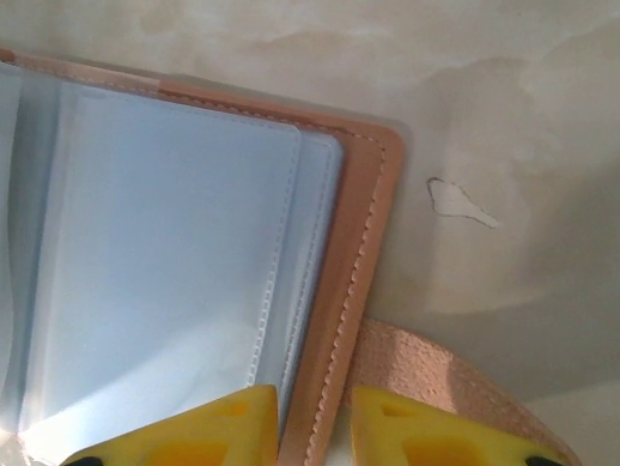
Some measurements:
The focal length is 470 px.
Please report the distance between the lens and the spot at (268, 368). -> It's roughly 108 millimetres from the lens.
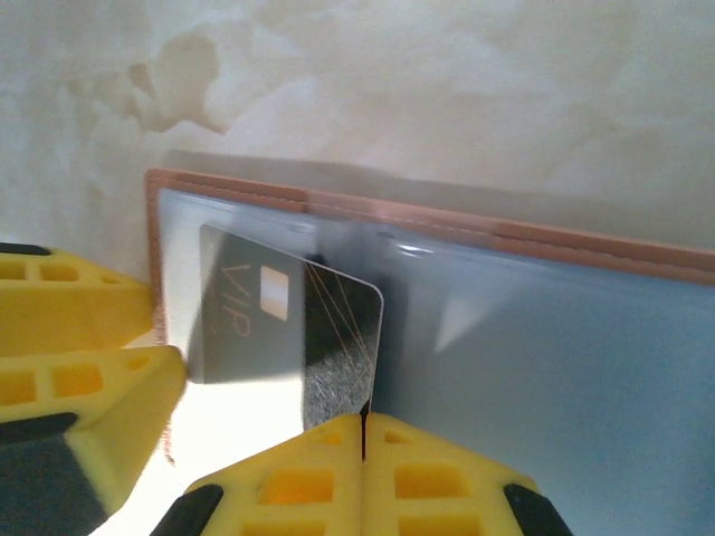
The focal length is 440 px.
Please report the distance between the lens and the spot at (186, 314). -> It's roughly 123 millimetres from the lens.
